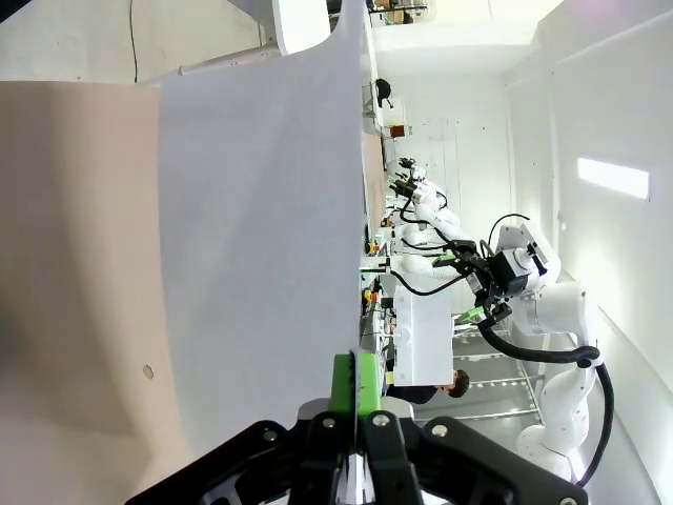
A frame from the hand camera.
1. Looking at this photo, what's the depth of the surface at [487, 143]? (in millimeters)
4790 mm
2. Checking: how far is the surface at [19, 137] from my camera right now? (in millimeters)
169 mm
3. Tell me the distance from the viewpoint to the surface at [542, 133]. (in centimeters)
369.8 cm
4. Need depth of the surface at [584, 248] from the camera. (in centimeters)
309.0 cm
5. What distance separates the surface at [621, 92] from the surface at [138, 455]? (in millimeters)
3152 mm
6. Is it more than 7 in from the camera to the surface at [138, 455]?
yes
